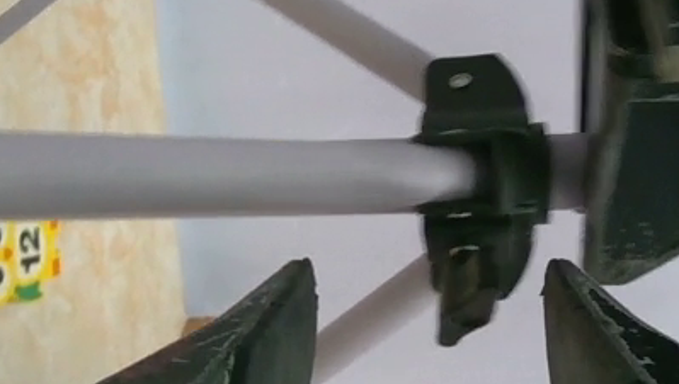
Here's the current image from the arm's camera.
### What is the distance between the camera and point (511,29)?
a) 138.9 inches
b) 22.4 inches
c) 75.7 inches
d) 41.2 inches
b

### What is the distance between the camera and point (227,26)?
a) 8.0 inches
b) 24.0 inches
c) 41.5 inches
d) 13.8 inches
b

### What is the distance between the camera and point (87,182)?
a) 4.8 inches
b) 24.3 inches
c) 14.1 inches
d) 8.2 inches
a

### What is the distance between the camera and point (528,165)?
a) 3.8 inches
b) 6.0 inches
b

### What is the distance between the camera and point (487,126)?
a) 12.8 inches
b) 1.5 inches
c) 3.0 inches
d) 6.2 inches
d

### What is the distance between the camera and point (274,304)?
a) 4.6 inches
b) 2.5 inches
a

### What's the camera's distance to point (604,242)?
a) 22.4 inches
b) 41.3 inches
c) 6.6 inches
d) 12.1 inches
c

### distance from point (227,26) to point (87,182)?
a) 12.1 inches
b) 20.0 inches
b

